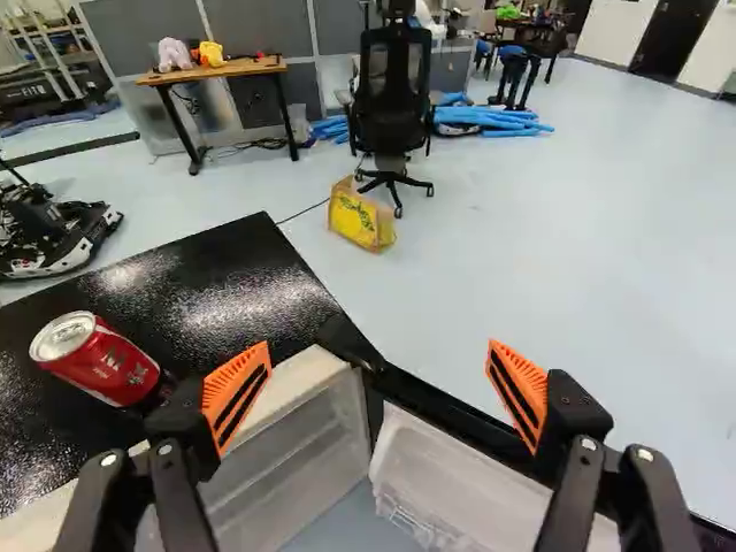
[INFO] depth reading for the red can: 27 cm
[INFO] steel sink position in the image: No steel sink visible
